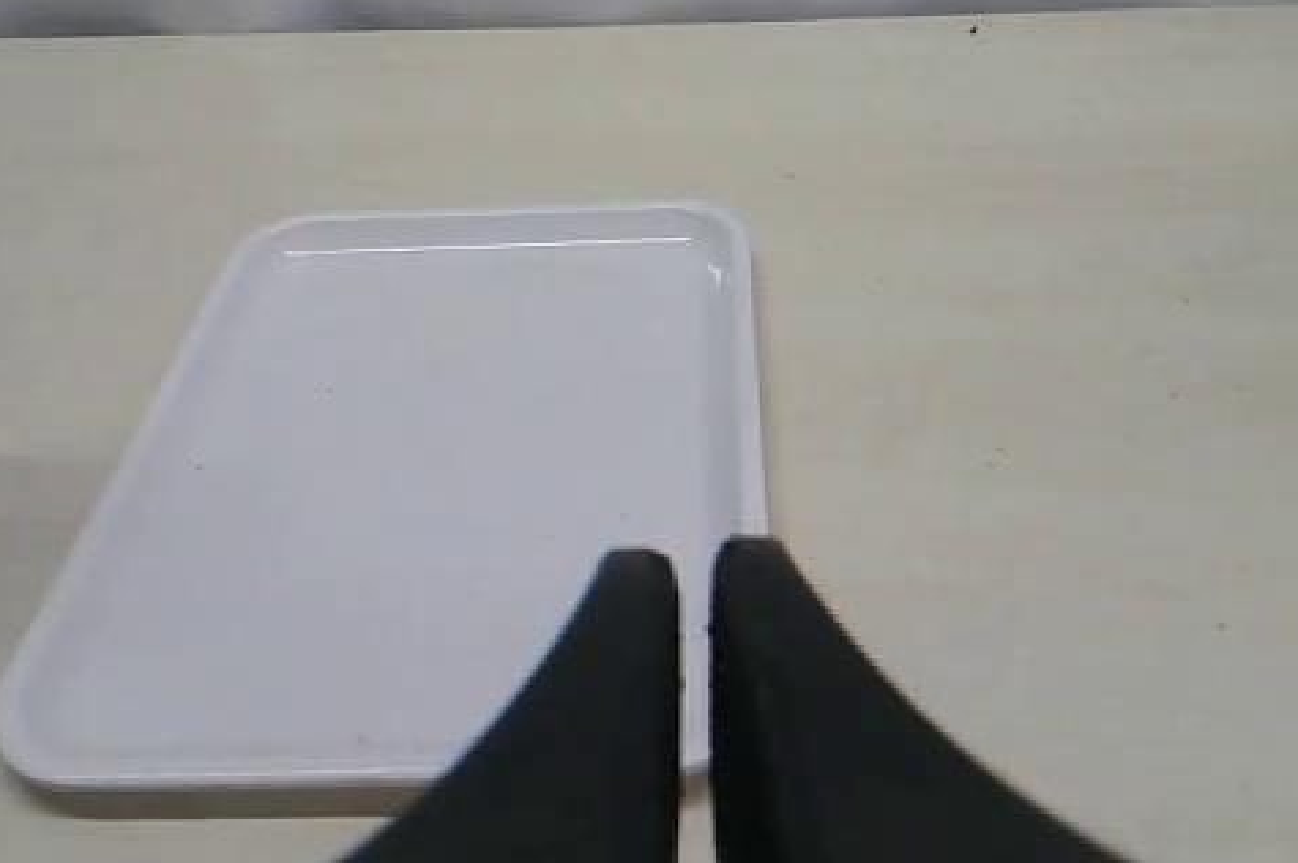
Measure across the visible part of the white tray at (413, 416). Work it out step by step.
Actual size ~ 19.5 cm
Opposite edges: (98, 509), (764, 487)
Size in the image = sqrt((764 - 98)**2 + (509 - 487)**2) = 666 px
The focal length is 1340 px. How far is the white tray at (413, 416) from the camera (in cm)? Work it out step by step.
Depth = focal length * actual size / size in the image = 1340 * 19.5 / 666 = 39.2 cm
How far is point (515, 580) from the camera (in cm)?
37.4
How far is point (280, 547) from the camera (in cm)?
38.8
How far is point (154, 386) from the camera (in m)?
0.454
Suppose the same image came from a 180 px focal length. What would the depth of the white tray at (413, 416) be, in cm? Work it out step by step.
Depth = focal length * actual size / size in the image = 180 * 19.5 / 666 = 5.3 cm
